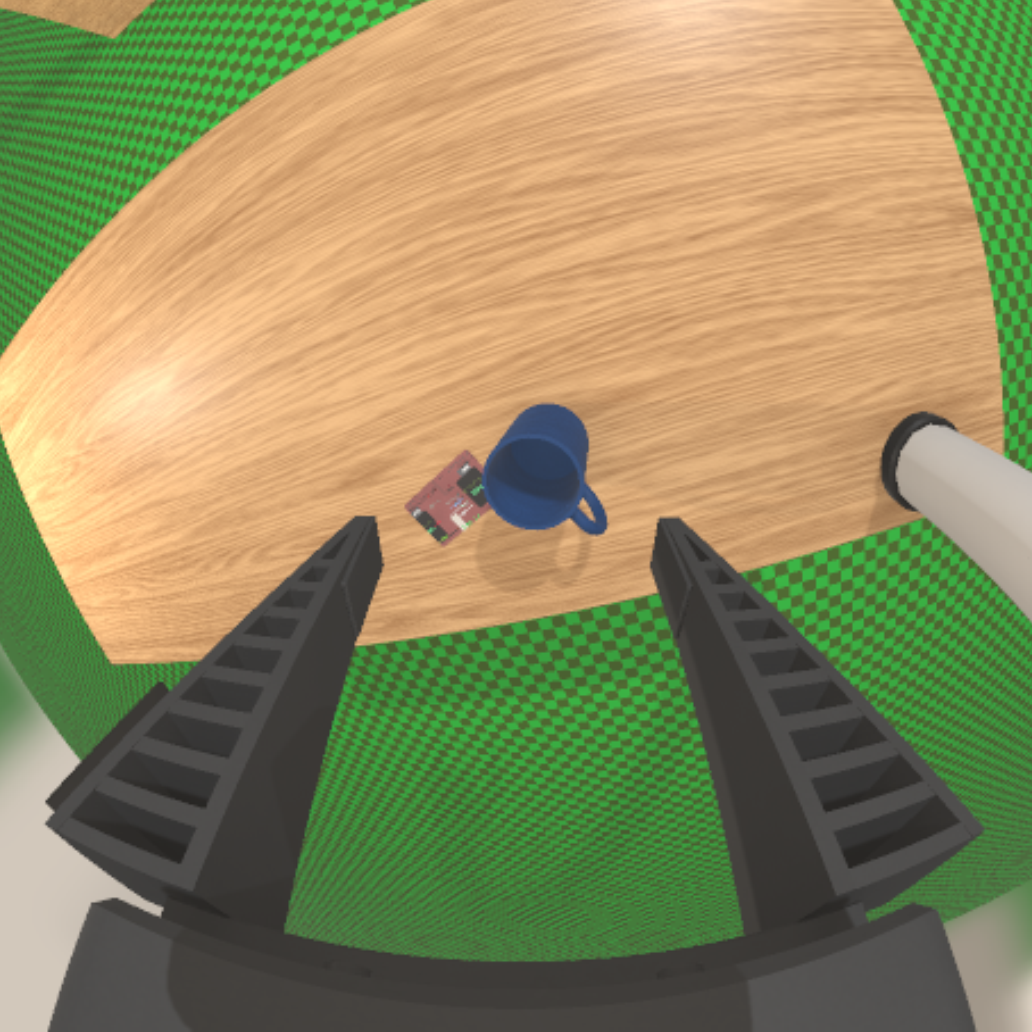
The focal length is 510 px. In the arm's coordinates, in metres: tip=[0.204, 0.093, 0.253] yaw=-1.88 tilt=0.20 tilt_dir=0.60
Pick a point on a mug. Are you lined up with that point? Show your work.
Mug: pixel (542, 471)
Where the gripper would land: (574, 381)
Offset right in the image: about -0.025 m
Offset up in the image: about -0.076 m
Image right, in the arm's axes = (cos(yaw), sin(yaw)) = (cos(-1.88), sin(-1.88)) = (-0.304, -0.953)
Image up, in the arm's axes = (-sin(yaw), cos(yaw)) = (0.953, -0.304)
Move = offset right * image right + offset up * image up = -0.025 * (-0.304, -0.953) + (-0.076) * (0.953, -0.304) = (-0.065, 0.047) m
Target = tip + move = (0.204, 0.093) + (-0.065, 0.047) = (0.139, 0.140) m
Distance to move = sqrt((-0.065)^2 + 0.047^2) = 0.080 m
Lined up (within 0.02 m)? 0.080 >= 0.02, so no
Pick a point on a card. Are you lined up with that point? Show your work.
Card: pixel (451, 498)
Where the gripper would land: (574, 381)
Offset right in the image: about -0.106 m
Offset up in the image: about -0.108 m
Image right, in the arm's axes = (cos(yaw), sin(yaw)) = (cos(-1.88), sin(-1.88)) = (-0.304, -0.953)
Image up, in the arm's axes = (-sin(yaw), cos(yaw)) = (0.953, -0.304)
Move = offset right * image right + offset up * image up = -0.106 * (-0.304, -0.953) + (-0.108) * (0.953, -0.304) = (-0.071, 0.134) m
Target = tip + move = (0.204, 0.093) + (-0.071, 0.134) = (0.133, 0.227) m
Distance to move = sqrt((-0.071)^2 + 0.134^2) = 0.152 m
Lined up (within 0.02 m)? 0.152 >= 0.02, so no
